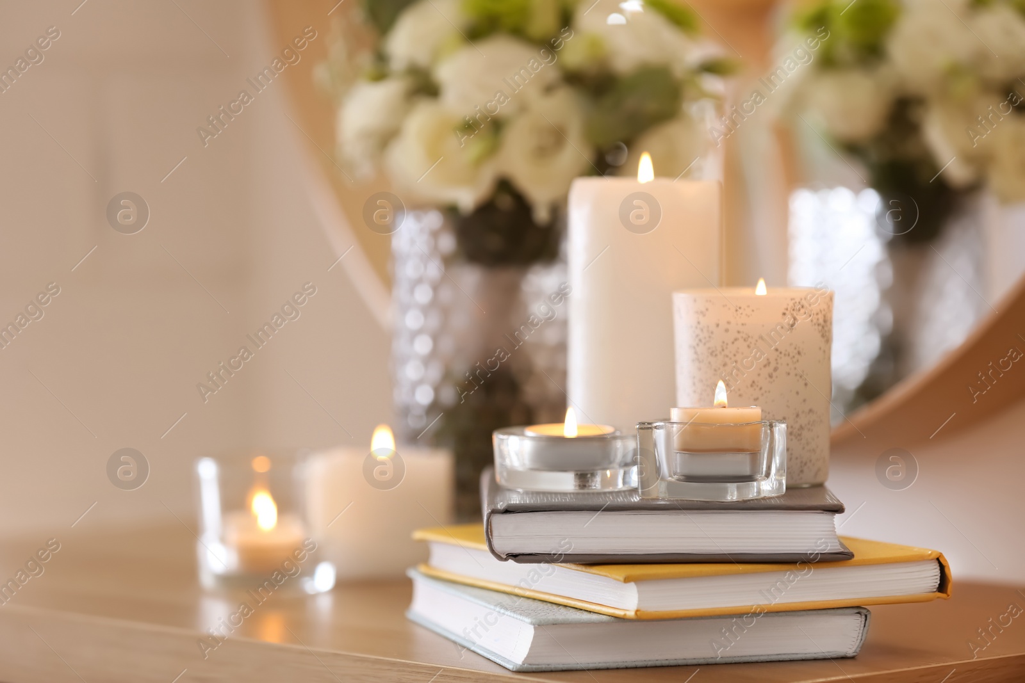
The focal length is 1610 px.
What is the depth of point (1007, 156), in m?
0.85
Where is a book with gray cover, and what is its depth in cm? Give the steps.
Position in the image: (623, 639)
Edges: (406, 614), (861, 643)
Apparent span = √((861 - 406)² + (643 - 614)²) = 456 px
Actual span ≈ 18.7 cm
Distance from the camera = focal length · actual span / apparent span = 1610 · 18.7 / 456 = 66.0 cm
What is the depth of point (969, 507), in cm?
84.0
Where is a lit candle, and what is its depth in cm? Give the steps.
Position in the image: (633, 287)
Edges: (606, 422), (649, 158)
Apparent span = √((649 - 606)² + (422 - 158)²) = 267 px
Actual span ≈ 12.4 cm
Distance from the camera = focal length · actual span / apparent span = 1610 · 12.4 / 267 = 74.8 cm
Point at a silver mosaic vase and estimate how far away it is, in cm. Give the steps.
Position in the image: (471, 345)
Edges: (444, 213), (478, 514)
Apparent span = √((478 - 444)² + (514 - 213)²) = 303 px
Actual span ≈ 18.5 cm
Distance from the camera = focal length · actual span / apparent span = 1610 · 18.5 / 303 = 98.3 cm
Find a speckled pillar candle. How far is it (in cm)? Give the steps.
Position in the image: (763, 363)
Edges: (699, 291), (828, 471)
Apparent span = √((828 - 699)² + (471 - 291)²) = 221 px
Actual span ≈ 9.6 cm
Distance from the camera = focal length · actual span / apparent span = 1610 · 9.6 / 221 = 69.9 cm
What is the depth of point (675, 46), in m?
0.94
